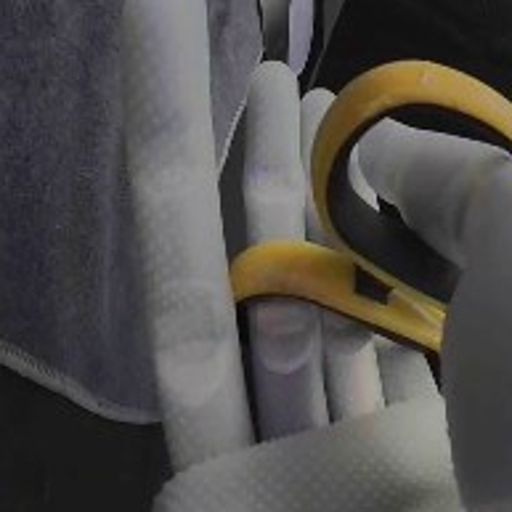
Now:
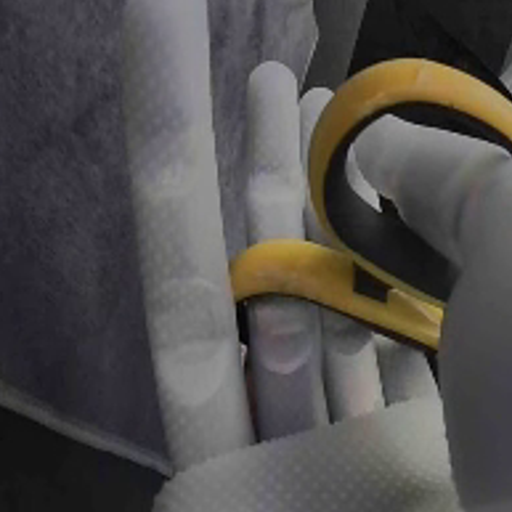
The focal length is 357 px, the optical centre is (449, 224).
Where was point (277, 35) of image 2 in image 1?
out of view
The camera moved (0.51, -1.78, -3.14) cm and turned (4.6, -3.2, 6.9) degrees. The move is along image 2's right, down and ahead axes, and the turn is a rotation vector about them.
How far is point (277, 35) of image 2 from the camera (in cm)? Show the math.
Match in image 1: out of view, so can't triangulate
Depth by eye ≈ 23.2 cm
